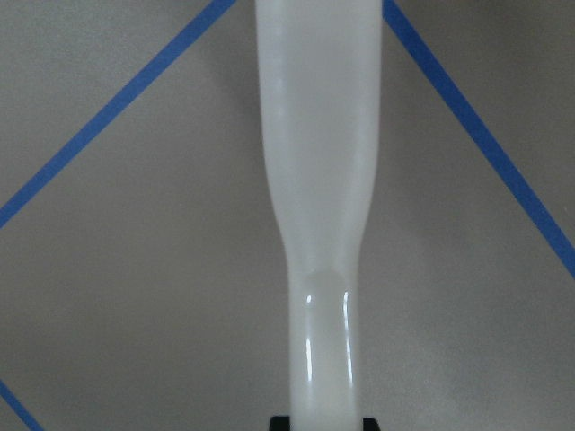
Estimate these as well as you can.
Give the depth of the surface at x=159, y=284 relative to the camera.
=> Approx. 0.29 m.
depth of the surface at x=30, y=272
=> Approx. 0.30 m.
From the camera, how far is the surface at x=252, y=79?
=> Approx. 0.26 m.
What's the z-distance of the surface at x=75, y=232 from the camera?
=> Approx. 0.29 m.
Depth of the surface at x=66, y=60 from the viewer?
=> Approx. 0.27 m.
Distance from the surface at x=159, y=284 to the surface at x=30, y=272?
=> Approx. 0.10 m.
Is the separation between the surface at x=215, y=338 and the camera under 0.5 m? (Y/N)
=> Y.
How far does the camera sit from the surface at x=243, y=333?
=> Approx. 0.29 m.
